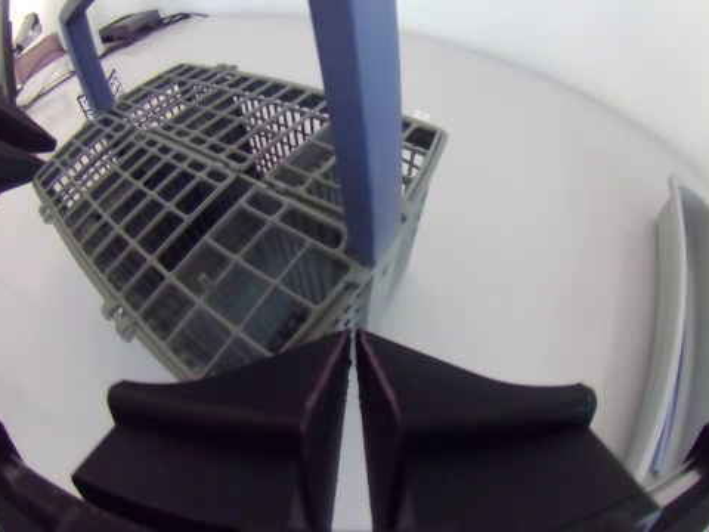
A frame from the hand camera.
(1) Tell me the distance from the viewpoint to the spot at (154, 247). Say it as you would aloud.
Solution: Five inches
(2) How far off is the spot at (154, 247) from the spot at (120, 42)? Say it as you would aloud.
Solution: Thirty-nine inches
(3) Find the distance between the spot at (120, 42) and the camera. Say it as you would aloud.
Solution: Twenty-four inches
